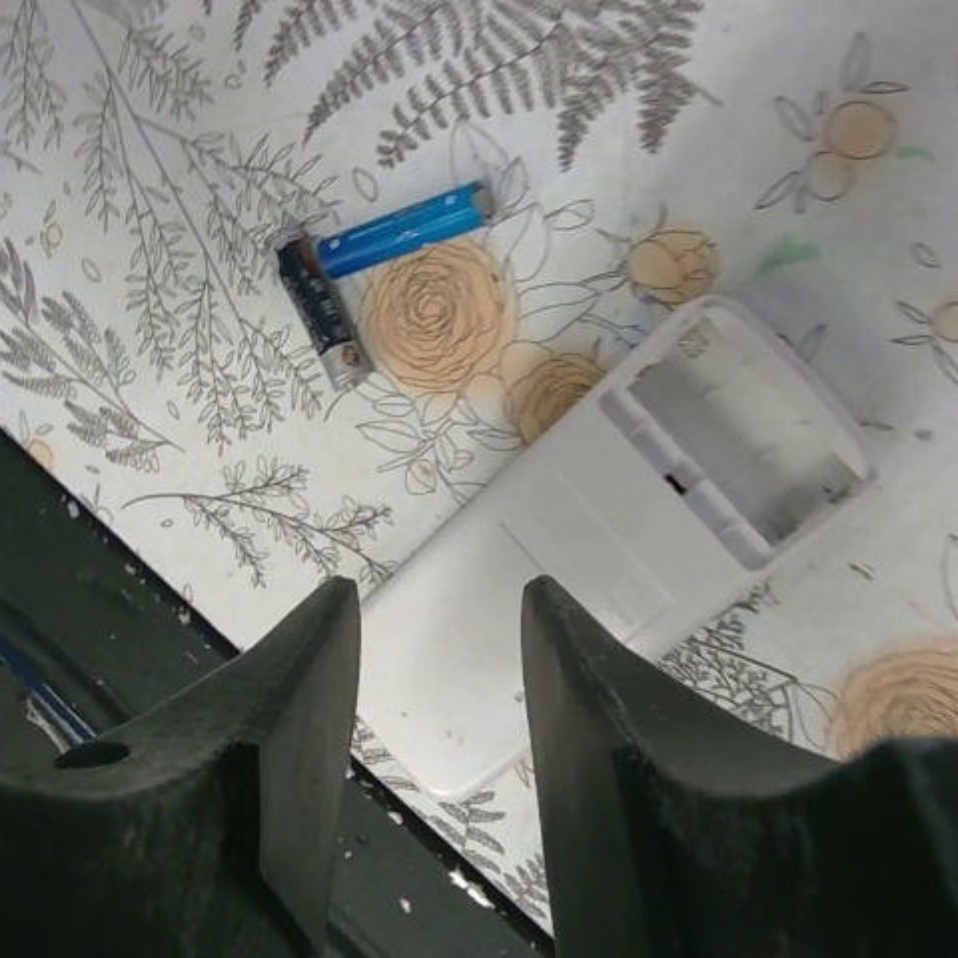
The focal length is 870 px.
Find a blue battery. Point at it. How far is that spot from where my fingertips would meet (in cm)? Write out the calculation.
Where the fingertips would meet: at (438, 595), depth ≈ 14.9 cm
Blue battery: at (450, 214), depth ≈ 19.5 cm
Ahead = object depth − fingertip depth = 19.5 − 14.9 = 4.6 cm
Right of the fingertips ≈ 0.2 cm
Down from the fingertips ≈ -8.0 cm
Distance = √(ahead² + right² + down²) = √(4.6² + 0.2² + (-8.0)²) = 9.2 cm
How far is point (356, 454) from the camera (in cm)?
22.6
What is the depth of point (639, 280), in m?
0.192
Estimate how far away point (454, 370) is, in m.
0.212
